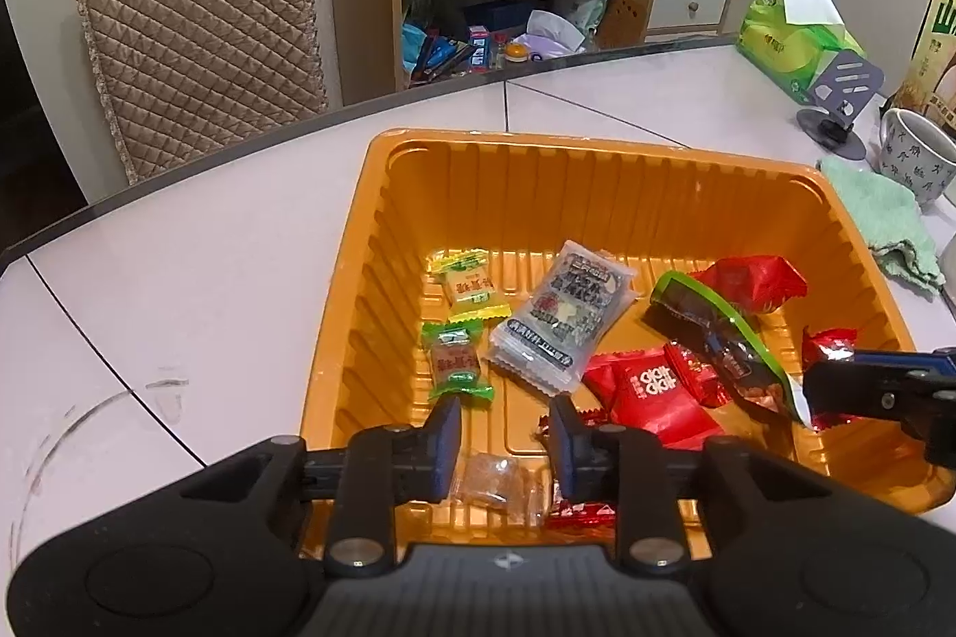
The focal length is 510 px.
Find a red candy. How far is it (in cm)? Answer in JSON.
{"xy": [827, 344], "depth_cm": 15.9}
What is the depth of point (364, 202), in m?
0.226
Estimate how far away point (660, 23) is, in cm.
105.4
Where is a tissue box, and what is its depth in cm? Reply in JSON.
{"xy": [796, 46], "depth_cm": 46.5}
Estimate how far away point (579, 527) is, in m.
0.192
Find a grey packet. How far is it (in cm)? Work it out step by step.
Pixel: (566, 314)
Edges: (530, 295), (601, 340)
Size in the image = sqrt((601 - 530)**2 + (340 - 295)**2) = 84 px
Real size ~ 4.1 cm
Depth = focal length * real size / size in the image = 510 * 4.1 / 84 = 24.9 cm
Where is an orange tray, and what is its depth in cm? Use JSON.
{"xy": [590, 145], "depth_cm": 26.6}
